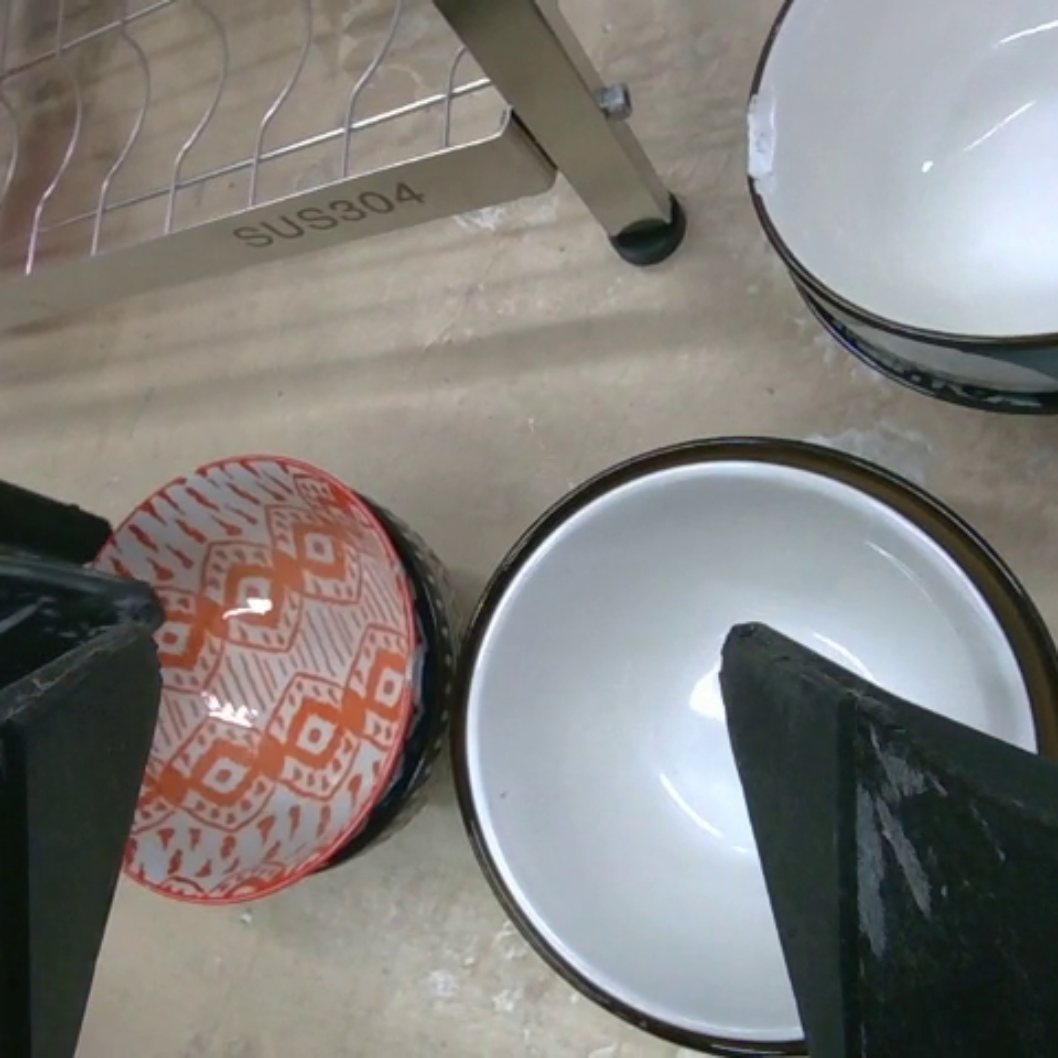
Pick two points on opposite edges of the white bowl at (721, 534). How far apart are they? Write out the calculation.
Physical span ≈ 12.2 cm
Edges: (525, 930), (935, 504)
Span in the image = sqrt((935 - 525)^2 + (930 - 504)^2) = 591 px
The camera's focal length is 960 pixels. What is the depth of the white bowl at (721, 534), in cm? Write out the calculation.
Distance from the camera = focal length * physical span / span in the image = 960 * 12.2 / 591 = 19.8 cm
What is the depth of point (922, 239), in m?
0.182
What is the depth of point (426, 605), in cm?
23.8
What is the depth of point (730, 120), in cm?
28.9
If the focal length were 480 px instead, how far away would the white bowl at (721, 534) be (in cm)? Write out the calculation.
Distance from the camera = focal length * physical span / span in the image = 480 * 12.2 / 591 = 9.9 cm
